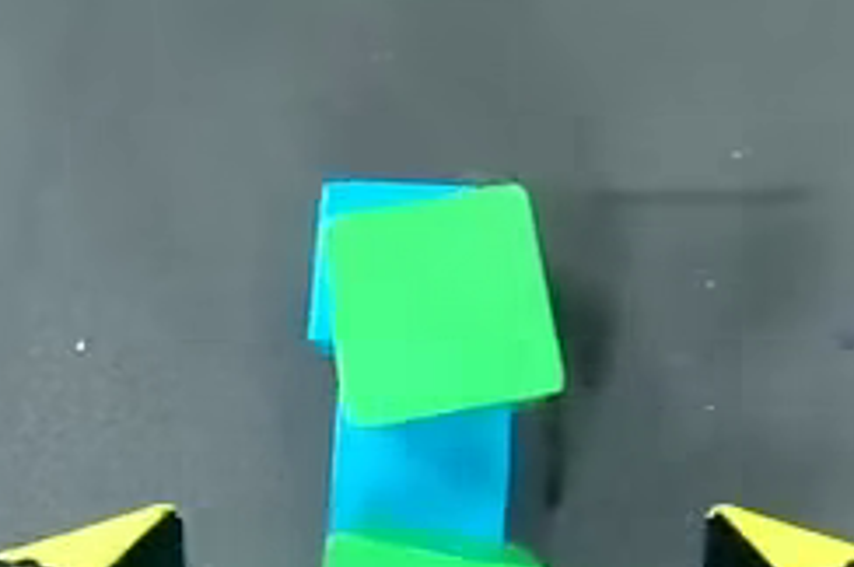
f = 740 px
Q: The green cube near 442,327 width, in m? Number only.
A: 0.029
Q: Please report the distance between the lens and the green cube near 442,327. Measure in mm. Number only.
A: 99
